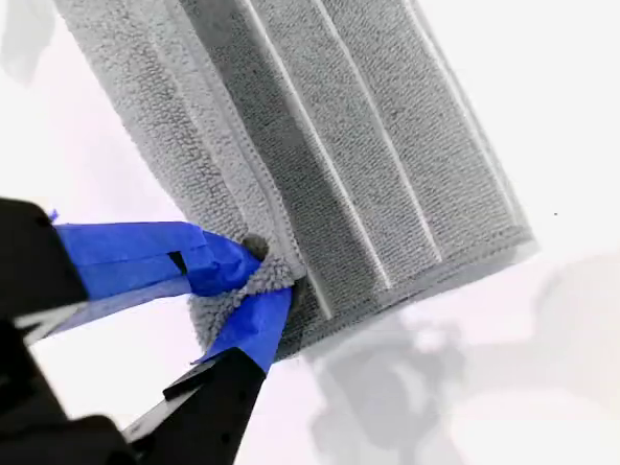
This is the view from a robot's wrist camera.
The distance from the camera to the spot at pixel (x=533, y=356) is 17.0 cm.
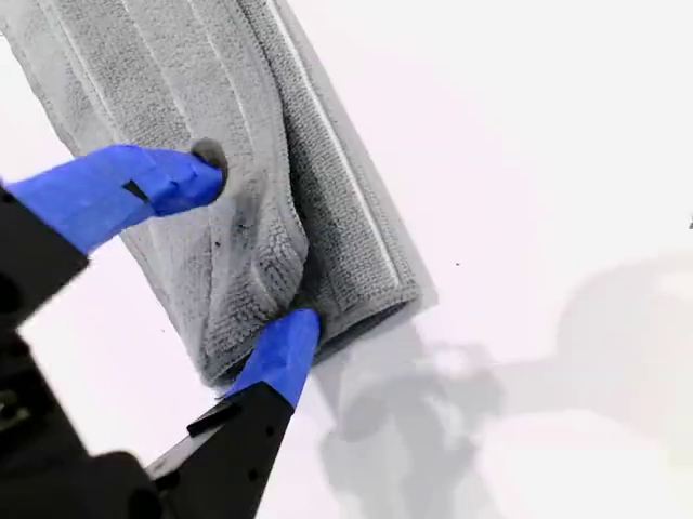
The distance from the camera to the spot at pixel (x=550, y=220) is 15.4 cm.
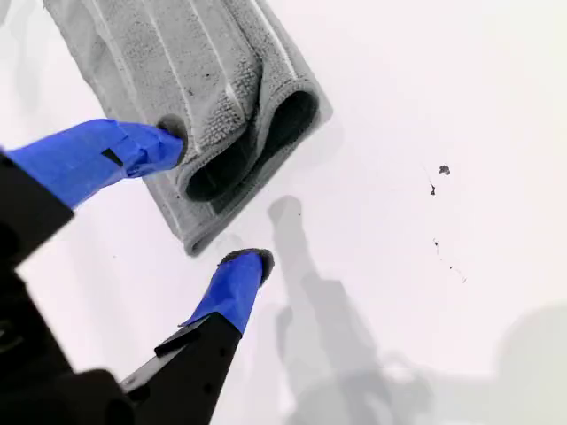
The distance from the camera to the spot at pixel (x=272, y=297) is 21.7 cm.
